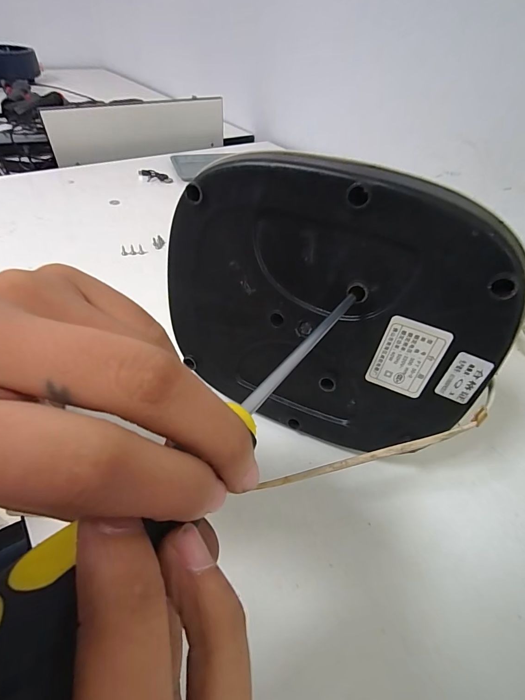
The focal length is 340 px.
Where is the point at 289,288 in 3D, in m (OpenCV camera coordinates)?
(0.017, -0.039, 0.222)

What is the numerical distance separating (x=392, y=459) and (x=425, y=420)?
2.51 inches

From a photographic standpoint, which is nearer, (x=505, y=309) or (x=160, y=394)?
(x=160, y=394)

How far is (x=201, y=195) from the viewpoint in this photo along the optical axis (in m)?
0.21

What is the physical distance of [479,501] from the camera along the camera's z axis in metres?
0.25

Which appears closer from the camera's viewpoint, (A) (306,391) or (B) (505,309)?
(B) (505,309)

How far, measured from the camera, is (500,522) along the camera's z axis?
9.56 inches

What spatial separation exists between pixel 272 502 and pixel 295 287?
150 millimetres

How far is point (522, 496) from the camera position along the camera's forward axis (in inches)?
10.14

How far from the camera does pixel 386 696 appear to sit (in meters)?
0.18

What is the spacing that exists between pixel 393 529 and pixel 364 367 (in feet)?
0.38

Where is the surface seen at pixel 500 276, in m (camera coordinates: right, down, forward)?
(0.116, -0.036, 0.167)

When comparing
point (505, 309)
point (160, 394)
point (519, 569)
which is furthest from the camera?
point (519, 569)

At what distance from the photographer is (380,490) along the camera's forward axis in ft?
0.84

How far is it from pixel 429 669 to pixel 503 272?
0.707ft

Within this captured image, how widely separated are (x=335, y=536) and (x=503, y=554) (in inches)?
4.46

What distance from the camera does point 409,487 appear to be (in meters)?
0.26

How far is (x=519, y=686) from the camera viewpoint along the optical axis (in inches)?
7.20

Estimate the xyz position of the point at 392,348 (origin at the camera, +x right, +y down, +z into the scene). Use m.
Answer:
(0.080, -0.001, 0.211)

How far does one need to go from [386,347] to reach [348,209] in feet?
0.28

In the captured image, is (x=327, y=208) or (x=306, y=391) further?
(x=306, y=391)

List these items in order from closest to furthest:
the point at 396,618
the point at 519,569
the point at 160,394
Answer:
the point at 160,394, the point at 396,618, the point at 519,569

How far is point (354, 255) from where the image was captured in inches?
7.71
